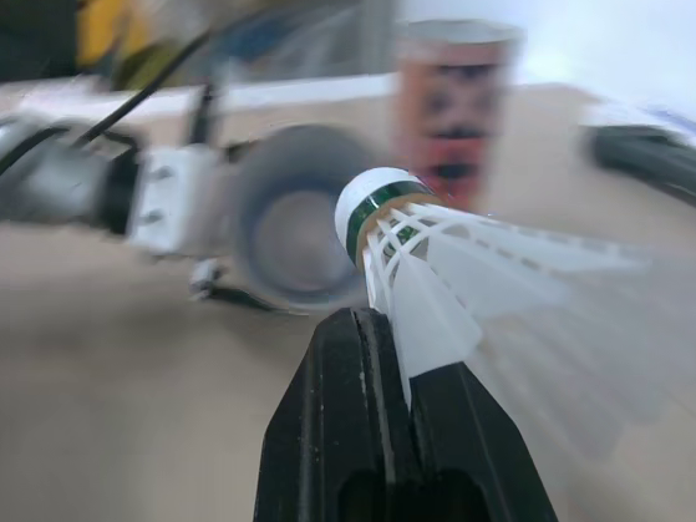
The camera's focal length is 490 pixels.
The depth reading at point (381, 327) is 7.6cm.
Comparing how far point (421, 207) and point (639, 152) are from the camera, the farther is point (639, 152).
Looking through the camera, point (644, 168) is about 49.4cm away.
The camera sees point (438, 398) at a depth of 6.4cm.
